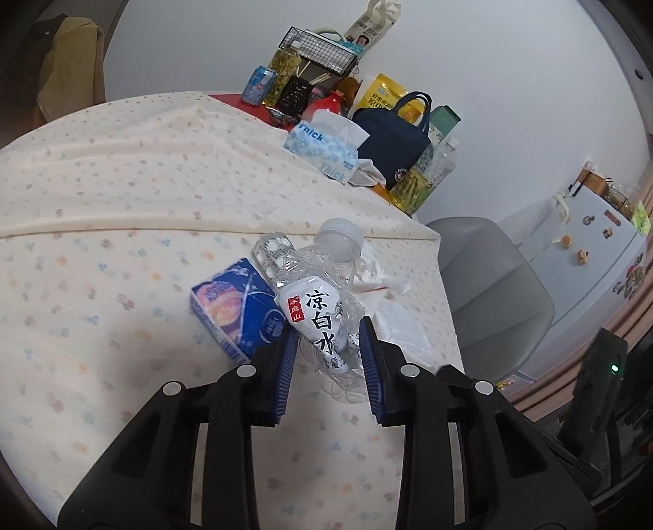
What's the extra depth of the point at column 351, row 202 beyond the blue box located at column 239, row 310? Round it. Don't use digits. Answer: twenty-four centimetres
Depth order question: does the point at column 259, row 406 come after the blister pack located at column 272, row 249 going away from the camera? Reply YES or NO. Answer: NO
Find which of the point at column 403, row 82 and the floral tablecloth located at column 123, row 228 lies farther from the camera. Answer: the point at column 403, row 82
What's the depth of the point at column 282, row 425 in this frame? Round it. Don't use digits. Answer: thirteen centimetres
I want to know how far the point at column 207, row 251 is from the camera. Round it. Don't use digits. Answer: nineteen centimetres
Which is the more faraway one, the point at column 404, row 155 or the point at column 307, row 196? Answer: the point at column 404, row 155
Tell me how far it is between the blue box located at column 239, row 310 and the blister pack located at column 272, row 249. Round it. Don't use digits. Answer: seven centimetres
